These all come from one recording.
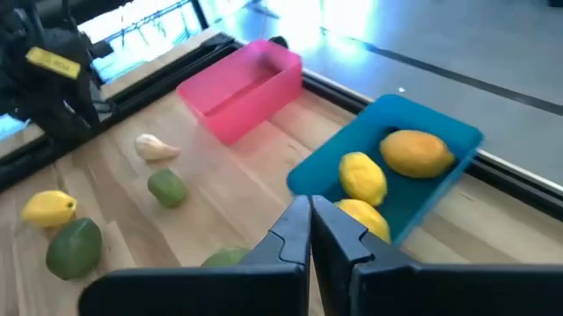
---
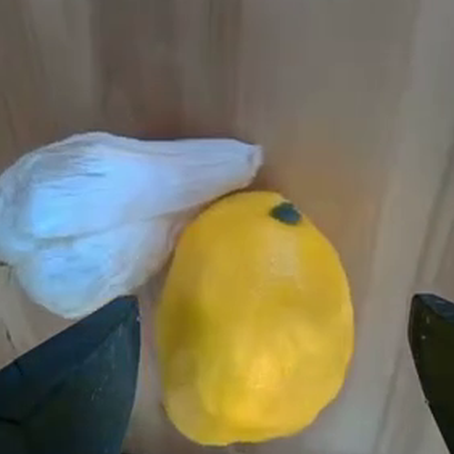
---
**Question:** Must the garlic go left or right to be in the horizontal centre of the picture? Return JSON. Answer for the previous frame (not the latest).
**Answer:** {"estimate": "right"}

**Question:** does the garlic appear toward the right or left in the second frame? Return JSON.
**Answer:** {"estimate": "left"}

